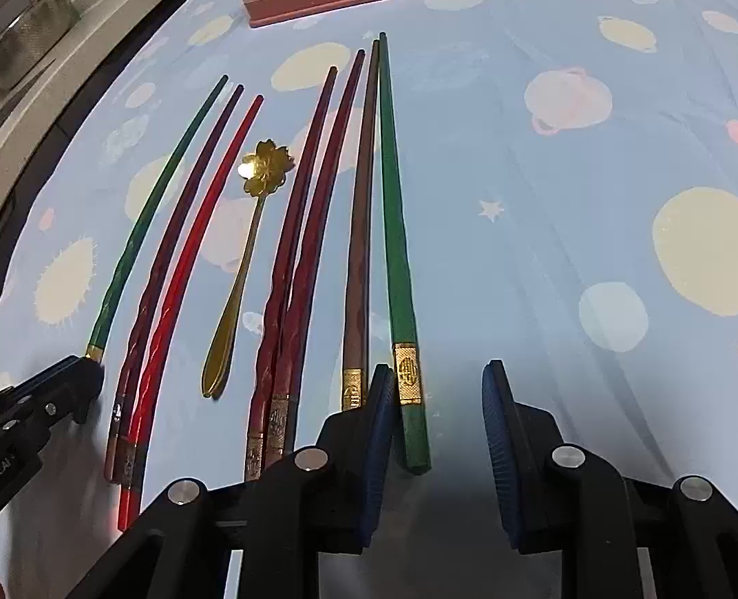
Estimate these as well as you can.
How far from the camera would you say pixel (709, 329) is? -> Roughly 10 cm.
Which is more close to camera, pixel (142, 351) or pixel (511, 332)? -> Pixel (511, 332).
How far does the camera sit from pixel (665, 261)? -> Roughly 12 cm.
